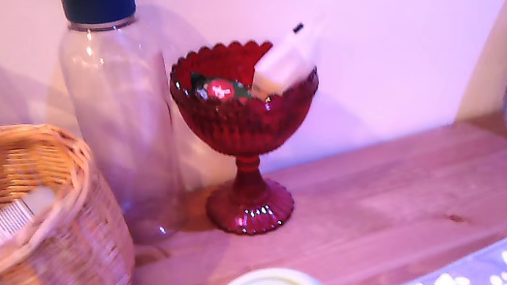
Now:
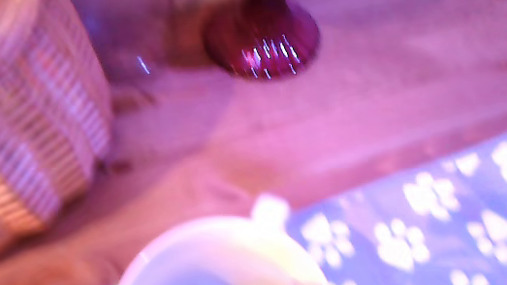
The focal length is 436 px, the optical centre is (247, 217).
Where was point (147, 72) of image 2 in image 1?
[164, 233]
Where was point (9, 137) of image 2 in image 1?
[62, 275]
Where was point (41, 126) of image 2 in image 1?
[84, 269]
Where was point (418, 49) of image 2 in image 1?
[371, 208]
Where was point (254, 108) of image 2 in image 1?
[243, 255]
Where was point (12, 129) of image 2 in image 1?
[65, 270]
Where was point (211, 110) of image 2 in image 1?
[211, 258]
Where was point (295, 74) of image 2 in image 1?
[275, 229]
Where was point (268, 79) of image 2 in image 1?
[254, 235]
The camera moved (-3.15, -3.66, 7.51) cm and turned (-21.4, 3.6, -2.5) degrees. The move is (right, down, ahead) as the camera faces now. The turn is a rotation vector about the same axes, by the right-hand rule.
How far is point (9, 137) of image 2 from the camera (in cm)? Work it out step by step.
Same point in image 1: (62, 275)
Lens distortion: small
Without the rotation = (62, 275) rotated by (21.4, -3.6, 2.5) degrees = (25, 100)
Disparity in y = 100 − 137 = -37 px
Pixels from centre = 100 − 217 = -117 px
Depth = (focal length × move down − pixels from centre × move ahead) / disparity = (436 × (-3.66) − (-117) × 7.51) / (-37) = (-1595.76 − (-878.67)) / (-37) = -717.09 / (-37) = 19.4 cm
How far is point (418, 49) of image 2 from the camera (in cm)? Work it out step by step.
Same point in image 1: (371, 208)
Lens distortion: small
Without the rotation = (371, 208) rotated by (21.4, -3.6, 2.5) degrees = (354, 43)
Disparity in x = 354 − 418 = -64 px
Pixels from centre = 354 − 247 = 107 px
Depth = (focal length × move right − pixels from centre × move ahead) / disparity = (436 × (-3.15) − 107 × 7.51) / (-64) = (-1373.4 − 803.57) / (-64) = -2176.97 / (-64) = 34.0 cm
